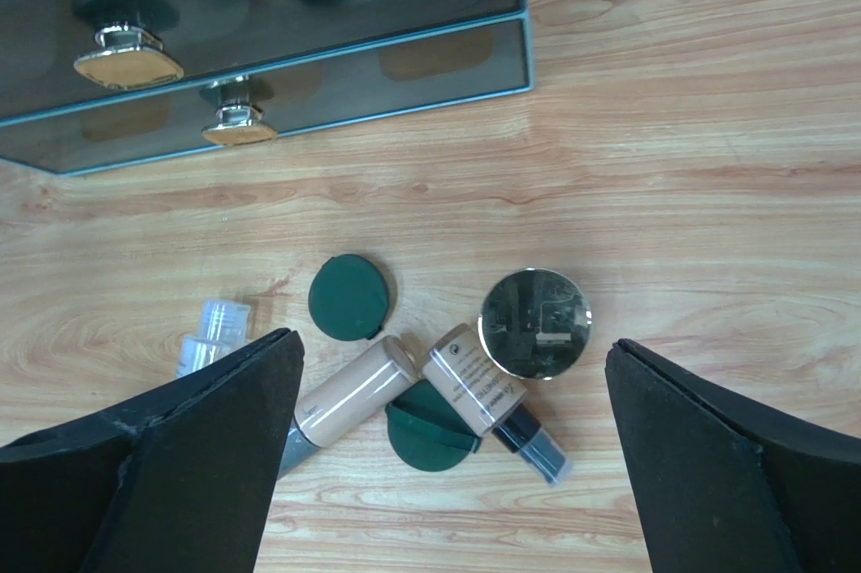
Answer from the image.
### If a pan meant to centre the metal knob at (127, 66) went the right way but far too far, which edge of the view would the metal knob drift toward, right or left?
right

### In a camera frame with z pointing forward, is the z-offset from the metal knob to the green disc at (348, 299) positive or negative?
positive

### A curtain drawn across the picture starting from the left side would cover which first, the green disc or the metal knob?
the metal knob

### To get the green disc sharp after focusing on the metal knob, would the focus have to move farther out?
yes

